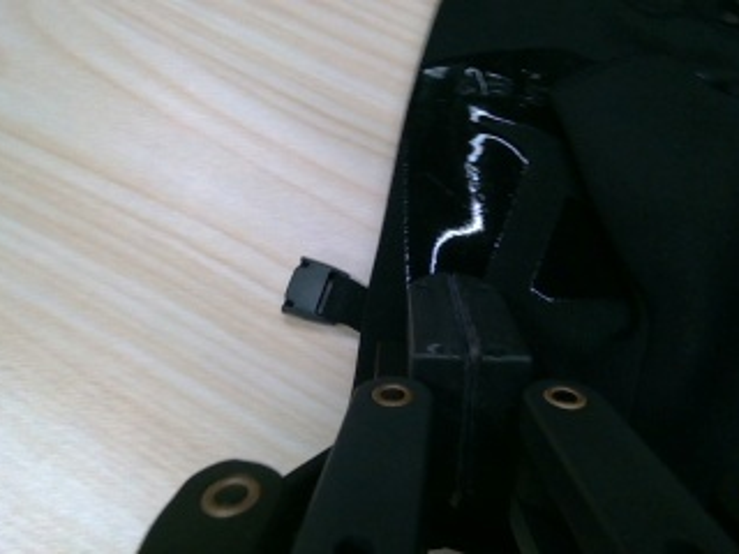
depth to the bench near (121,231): 5.1 inches.
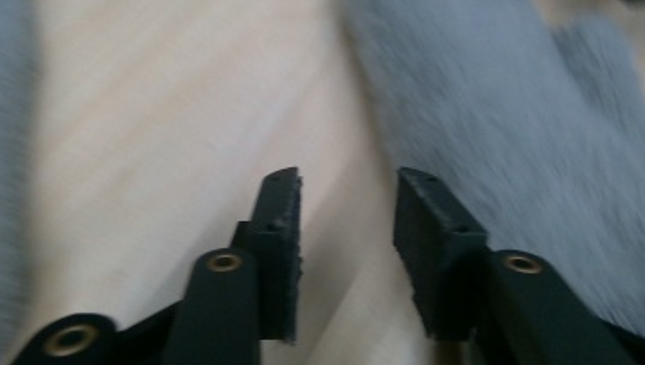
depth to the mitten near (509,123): 5.4 inches.
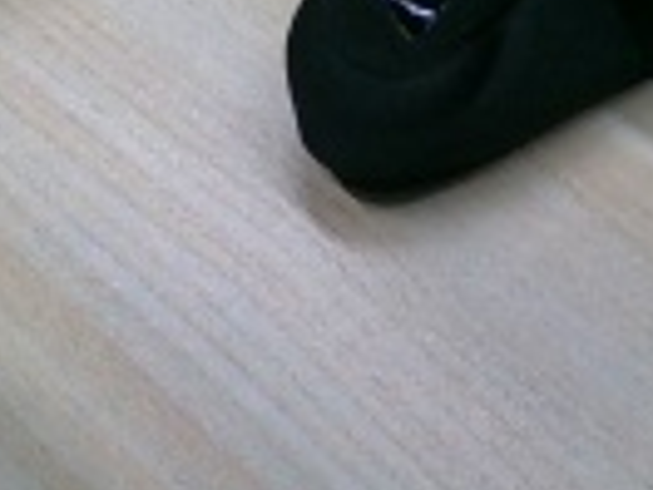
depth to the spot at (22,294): 4.5 inches.
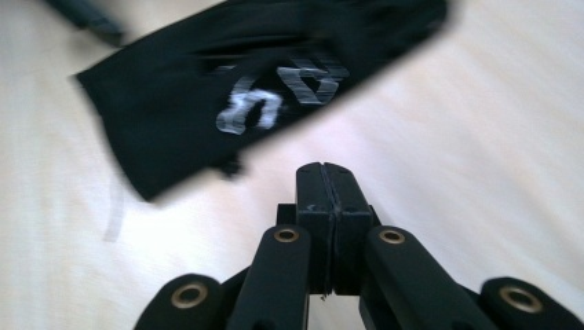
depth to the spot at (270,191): 5.4 inches.
